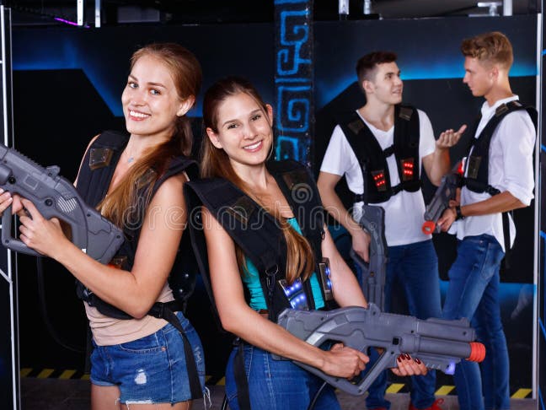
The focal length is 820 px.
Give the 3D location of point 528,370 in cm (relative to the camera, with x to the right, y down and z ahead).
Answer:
(144, 93, 464)

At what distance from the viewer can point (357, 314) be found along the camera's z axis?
2330mm

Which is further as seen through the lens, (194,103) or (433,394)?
(433,394)

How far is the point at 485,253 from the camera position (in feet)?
13.6

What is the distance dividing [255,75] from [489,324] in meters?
1.87

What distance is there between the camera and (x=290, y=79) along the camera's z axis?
4.08 metres

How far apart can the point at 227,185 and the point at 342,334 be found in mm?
531

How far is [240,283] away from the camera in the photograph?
218cm

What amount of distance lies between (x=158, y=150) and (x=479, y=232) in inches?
92.3

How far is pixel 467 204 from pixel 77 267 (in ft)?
8.43

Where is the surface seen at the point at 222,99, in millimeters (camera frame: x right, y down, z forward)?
(-144, -299, 2304)

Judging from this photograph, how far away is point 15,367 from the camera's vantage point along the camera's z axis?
3509mm

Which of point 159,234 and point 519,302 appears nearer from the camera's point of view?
point 159,234

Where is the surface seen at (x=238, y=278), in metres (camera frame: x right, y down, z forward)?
(-0.09, 0.20, 2.17)

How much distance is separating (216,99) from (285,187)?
334mm

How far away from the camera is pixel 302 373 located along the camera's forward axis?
2251 mm

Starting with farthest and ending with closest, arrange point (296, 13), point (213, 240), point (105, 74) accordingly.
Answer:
1. point (105, 74)
2. point (296, 13)
3. point (213, 240)

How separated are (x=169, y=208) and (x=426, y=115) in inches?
103

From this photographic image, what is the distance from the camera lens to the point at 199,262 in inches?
87.5

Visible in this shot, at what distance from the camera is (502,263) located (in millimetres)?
4443

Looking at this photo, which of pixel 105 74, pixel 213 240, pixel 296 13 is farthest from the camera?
pixel 105 74

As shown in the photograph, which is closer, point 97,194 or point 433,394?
point 97,194

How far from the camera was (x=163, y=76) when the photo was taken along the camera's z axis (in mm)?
2336
